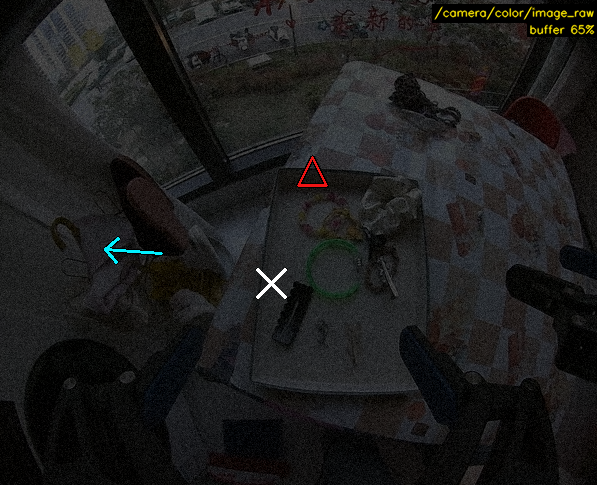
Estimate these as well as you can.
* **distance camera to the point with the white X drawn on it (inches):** 12.3
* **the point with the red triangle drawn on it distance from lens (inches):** 13.2
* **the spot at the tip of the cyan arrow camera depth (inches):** 16.3
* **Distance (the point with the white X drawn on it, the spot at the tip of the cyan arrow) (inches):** 16.7
